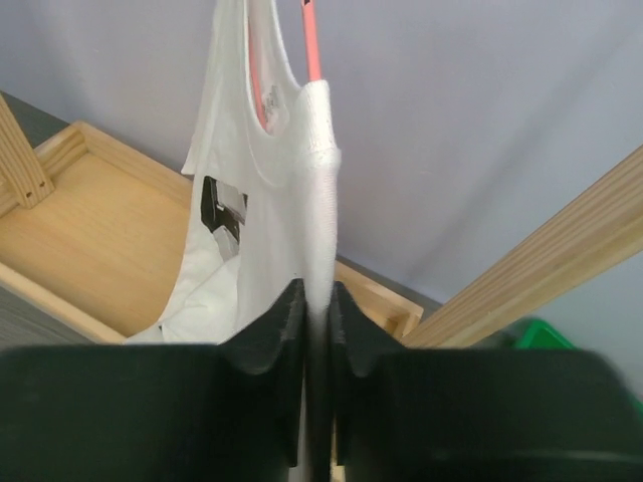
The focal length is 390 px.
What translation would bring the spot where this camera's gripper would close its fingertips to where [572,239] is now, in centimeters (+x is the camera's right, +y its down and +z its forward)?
(12.7, -1.8, 4.5)

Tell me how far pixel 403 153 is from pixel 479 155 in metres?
0.079

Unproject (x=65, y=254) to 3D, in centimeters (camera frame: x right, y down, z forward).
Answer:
(-33.8, 1.8, 51.2)

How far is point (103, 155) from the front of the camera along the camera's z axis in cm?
59.0

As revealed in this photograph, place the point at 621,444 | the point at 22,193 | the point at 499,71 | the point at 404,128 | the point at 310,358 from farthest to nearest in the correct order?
1. the point at 22,193
2. the point at 404,128
3. the point at 499,71
4. the point at 310,358
5. the point at 621,444

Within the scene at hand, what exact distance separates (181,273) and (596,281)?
50.0 centimetres

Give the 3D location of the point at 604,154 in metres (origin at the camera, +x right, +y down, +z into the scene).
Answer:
(0.252, -0.077, 0.348)

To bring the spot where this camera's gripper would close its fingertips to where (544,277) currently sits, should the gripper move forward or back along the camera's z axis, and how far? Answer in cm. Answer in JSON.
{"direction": "forward", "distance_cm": 5.6}

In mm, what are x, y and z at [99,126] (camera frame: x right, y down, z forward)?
(-347, -178, 606)

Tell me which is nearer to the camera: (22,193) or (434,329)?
(434,329)

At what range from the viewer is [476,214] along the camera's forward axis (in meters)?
0.457

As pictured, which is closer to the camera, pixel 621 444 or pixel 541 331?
pixel 621 444

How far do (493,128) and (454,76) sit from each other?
63mm

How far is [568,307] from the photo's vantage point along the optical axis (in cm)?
52.2

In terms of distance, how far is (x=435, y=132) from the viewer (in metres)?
0.396

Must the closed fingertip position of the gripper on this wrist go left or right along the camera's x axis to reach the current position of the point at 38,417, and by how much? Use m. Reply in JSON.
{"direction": "left", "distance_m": 0.020}

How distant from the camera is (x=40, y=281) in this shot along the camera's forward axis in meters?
0.487

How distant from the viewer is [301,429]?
0.364ft

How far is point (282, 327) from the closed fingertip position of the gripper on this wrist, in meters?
0.054

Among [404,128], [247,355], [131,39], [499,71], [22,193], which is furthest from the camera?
[22,193]

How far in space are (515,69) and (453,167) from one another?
11.7cm

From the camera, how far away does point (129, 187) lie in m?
0.586

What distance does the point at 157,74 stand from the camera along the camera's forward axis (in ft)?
1.571

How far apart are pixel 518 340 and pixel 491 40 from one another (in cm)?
41.4

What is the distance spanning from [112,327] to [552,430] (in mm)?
533

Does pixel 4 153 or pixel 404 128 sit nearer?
pixel 404 128

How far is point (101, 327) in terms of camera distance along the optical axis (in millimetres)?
431
